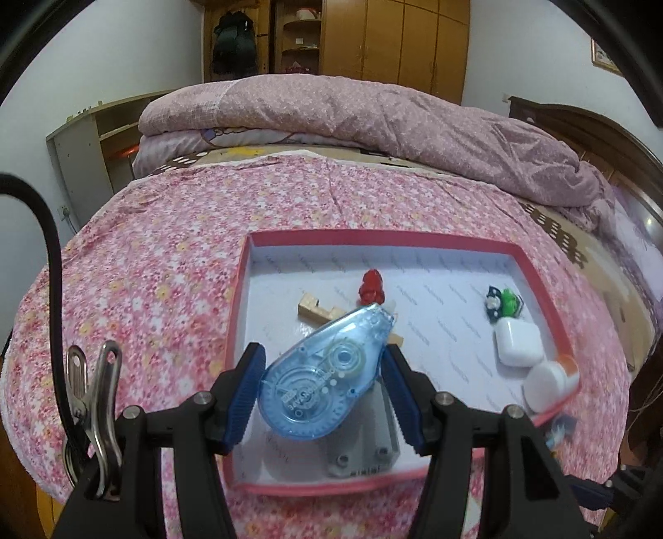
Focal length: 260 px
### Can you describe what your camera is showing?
Your black gripper fingers are on either side of a translucent blue gadget above a pink-rimmed white tray of small items, with a bed and wooden wardrobe behind.

### So how far away from us is the grey metal block at pixel [364, 439] in this picture in centimetres? Tell me briefly.
Roughly 12.8 centimeters from the viewpoint.

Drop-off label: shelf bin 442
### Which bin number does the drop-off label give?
Bin 442

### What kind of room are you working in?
A bedroom

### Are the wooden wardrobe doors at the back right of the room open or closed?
Closed

